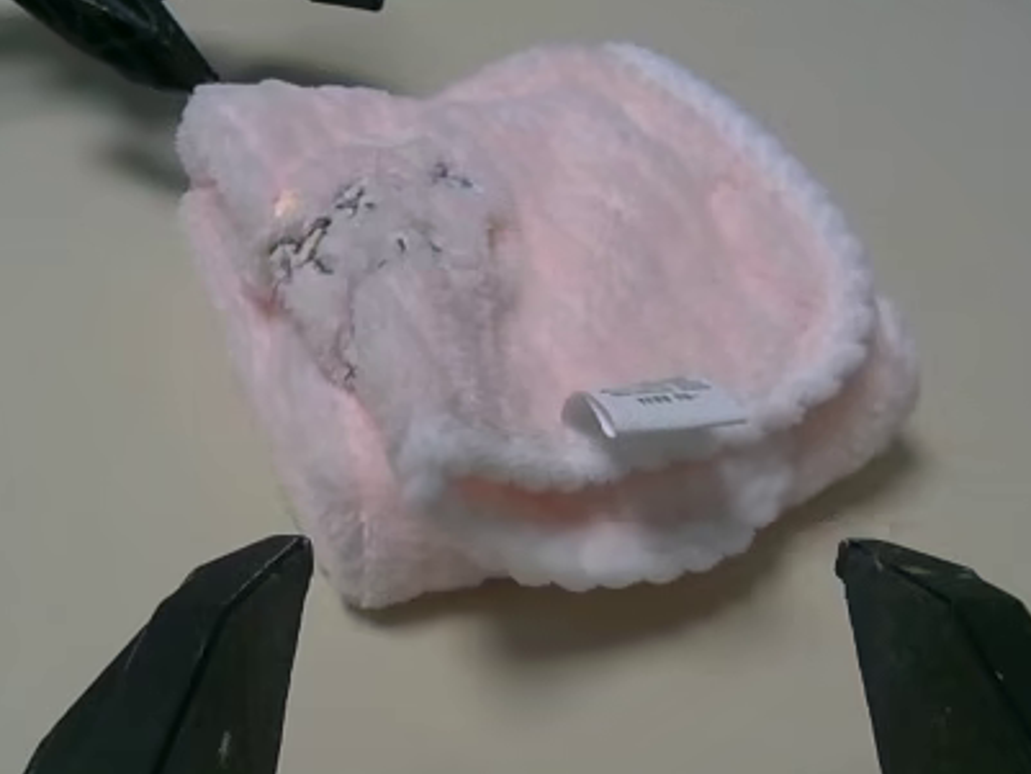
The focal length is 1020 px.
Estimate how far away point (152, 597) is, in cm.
20.2
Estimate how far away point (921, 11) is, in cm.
46.7
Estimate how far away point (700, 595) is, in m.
0.21
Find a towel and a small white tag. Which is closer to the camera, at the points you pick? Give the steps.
Towel: pixel (492, 273), depth ≈ 20.8 cm
Small white tag: pixel (669, 405), depth ≈ 18.1 cm
Comparison: 18.1 < 20.8
Closer: small white tag
